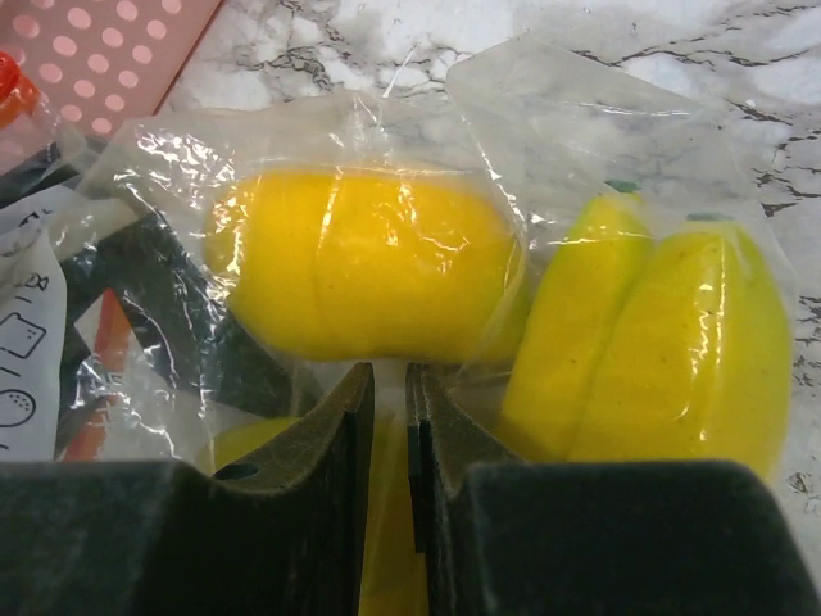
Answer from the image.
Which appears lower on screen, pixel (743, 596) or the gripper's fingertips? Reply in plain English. In the photo, pixel (743, 596) appears lower than the gripper's fingertips.
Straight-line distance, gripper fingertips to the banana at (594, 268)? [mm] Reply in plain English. 67 mm.
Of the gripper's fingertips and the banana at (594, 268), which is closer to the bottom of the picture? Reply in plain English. The gripper's fingertips are nearer the bottom of the picture than the banana at (594, 268).
